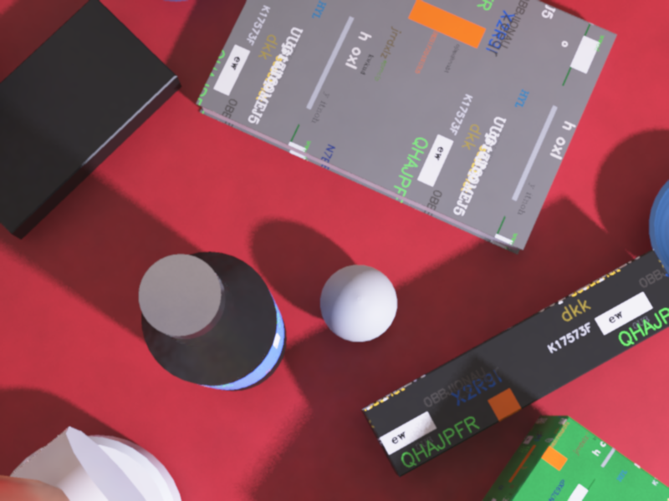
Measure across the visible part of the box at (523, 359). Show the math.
Actual size ≈ 4.1 cm
Edges: (507, 329), (544, 396)
Size in pixels = √((544 - 507)² + (396 - 329)²) = 77 px
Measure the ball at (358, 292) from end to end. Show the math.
Actual size ≈ 4.2 cm
Edges: (358, 265), (358, 341)
Size in pixels = 341 - 265 = 76 px
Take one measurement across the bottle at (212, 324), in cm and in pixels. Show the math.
Actual size ≈ 6.4 cm
Edges: (206, 251), (219, 388)
Size in pixels = √((219 - 206)² + (388 - 251)²) = 138 px
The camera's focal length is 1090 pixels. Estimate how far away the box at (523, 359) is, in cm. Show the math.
Distance from the camera = focal length · actual size / size in pixels = 1090 · 4.1 / 77 = 58.0 cm
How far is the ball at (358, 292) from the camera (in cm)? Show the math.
Distance from the camera = focal length · actual size / size in pixels = 1090 · 4.2 / 76 = 60.2 cm
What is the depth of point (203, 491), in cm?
61.1
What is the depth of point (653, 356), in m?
0.623
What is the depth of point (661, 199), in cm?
61.4
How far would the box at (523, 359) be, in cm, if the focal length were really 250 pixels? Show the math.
Distance from the camera = focal length · actual size / size in pixels = 250 · 4.1 / 77 = 13.3 cm
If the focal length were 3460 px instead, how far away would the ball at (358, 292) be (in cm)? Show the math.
Distance from the camera = focal length · actual size / size in pixels = 3460 · 4.2 / 76 = 191.2 cm
